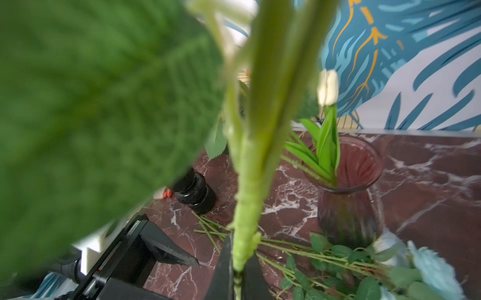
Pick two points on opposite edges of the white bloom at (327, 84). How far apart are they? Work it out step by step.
Physical size ≈ 4.5 cm
Opposite edges: (327, 105), (328, 70)
Apparent size = √((328 − 327)² + (105 − 70)²) = 35 px
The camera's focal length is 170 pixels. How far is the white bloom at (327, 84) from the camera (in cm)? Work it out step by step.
Distance = focal length × physical size ÷ apparent size = 170 × 4.5 ÷ 35 = 21.9 cm
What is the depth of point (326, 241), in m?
0.349
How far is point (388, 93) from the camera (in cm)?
44.3
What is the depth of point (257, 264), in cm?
7.2
